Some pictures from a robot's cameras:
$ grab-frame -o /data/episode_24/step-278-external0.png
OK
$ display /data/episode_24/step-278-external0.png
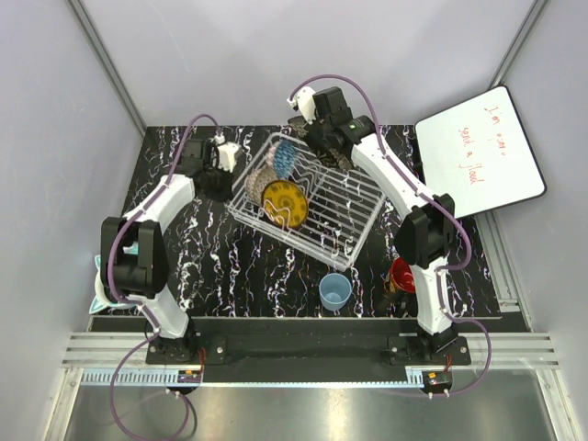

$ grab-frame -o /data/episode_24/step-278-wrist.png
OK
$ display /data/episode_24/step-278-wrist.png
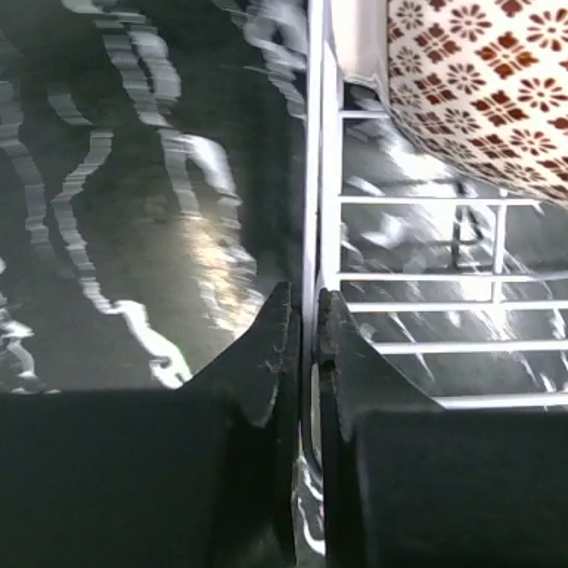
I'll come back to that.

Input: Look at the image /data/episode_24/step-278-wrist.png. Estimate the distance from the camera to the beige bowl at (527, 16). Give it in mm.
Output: 86
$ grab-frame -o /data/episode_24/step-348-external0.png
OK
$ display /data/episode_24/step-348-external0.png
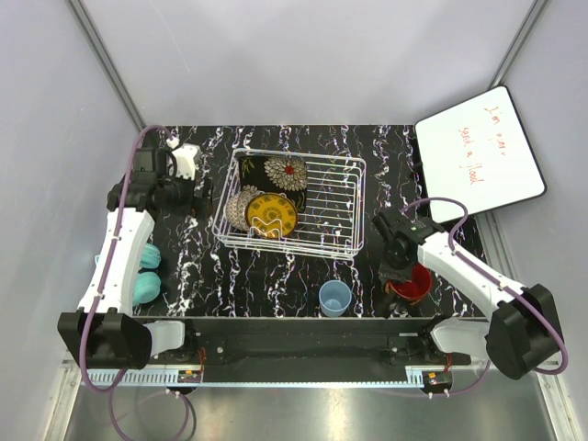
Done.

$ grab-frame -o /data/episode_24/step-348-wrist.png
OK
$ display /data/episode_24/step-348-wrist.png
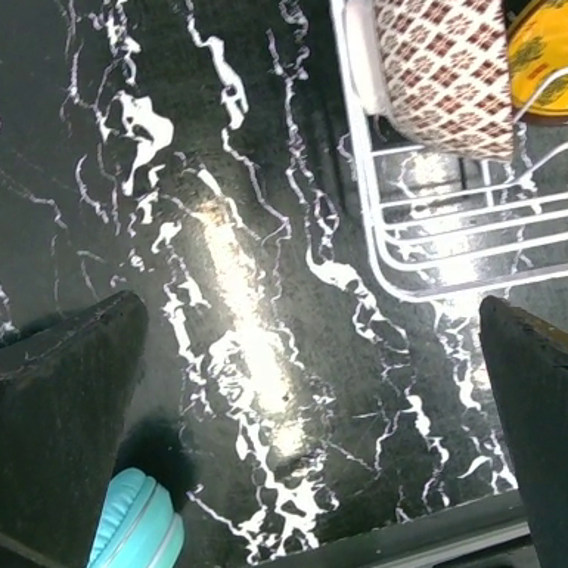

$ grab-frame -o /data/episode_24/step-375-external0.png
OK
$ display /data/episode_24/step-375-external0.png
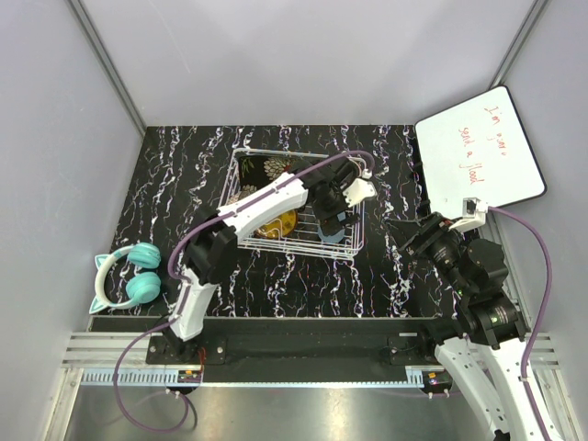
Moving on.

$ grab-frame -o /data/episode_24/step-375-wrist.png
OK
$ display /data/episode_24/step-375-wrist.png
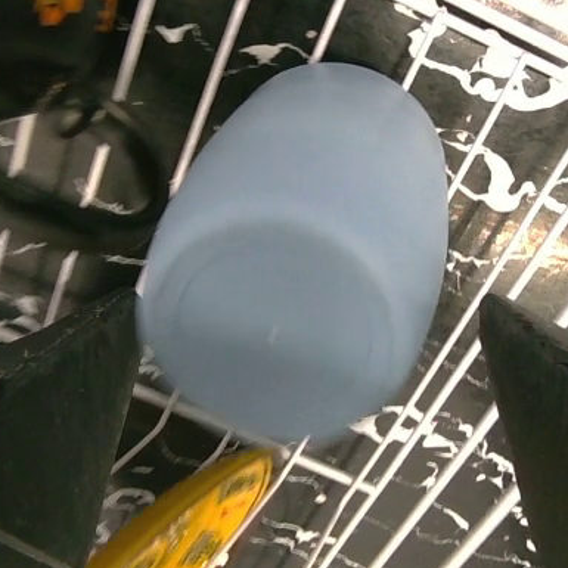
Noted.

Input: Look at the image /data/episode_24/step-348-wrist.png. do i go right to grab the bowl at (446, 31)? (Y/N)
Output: Y
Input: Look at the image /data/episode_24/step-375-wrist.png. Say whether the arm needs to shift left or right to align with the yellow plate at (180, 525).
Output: left
